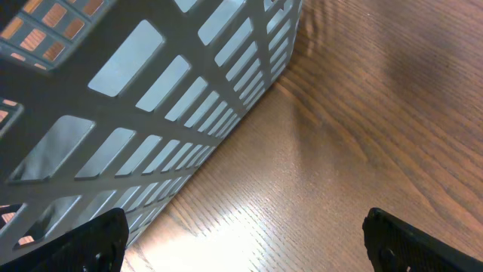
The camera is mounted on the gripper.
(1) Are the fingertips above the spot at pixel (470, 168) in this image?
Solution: No
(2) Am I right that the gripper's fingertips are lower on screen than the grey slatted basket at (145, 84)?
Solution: Yes
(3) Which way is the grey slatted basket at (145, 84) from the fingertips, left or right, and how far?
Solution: Left: 33 mm
